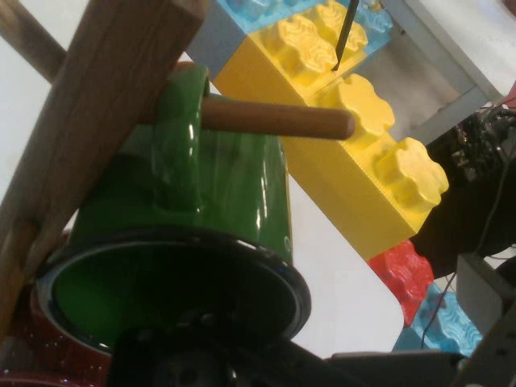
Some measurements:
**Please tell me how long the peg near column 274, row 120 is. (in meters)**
Maybe 0.043 m.

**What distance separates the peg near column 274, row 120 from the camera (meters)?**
It's 0.136 m away.

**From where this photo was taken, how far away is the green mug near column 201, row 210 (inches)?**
Maybe 5.5 in.

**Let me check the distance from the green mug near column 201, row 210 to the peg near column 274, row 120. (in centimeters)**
~3.3 cm

